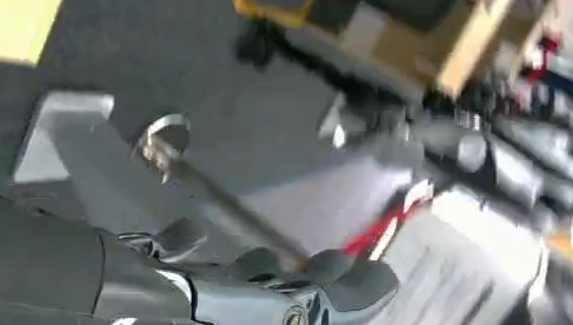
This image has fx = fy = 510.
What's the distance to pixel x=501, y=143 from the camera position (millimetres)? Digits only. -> 1676
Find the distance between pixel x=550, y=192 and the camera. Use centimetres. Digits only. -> 160.7
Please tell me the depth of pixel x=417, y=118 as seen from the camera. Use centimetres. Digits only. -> 173.7
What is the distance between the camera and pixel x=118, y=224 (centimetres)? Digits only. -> 140.7
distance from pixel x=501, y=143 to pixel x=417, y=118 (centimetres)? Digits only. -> 27.7
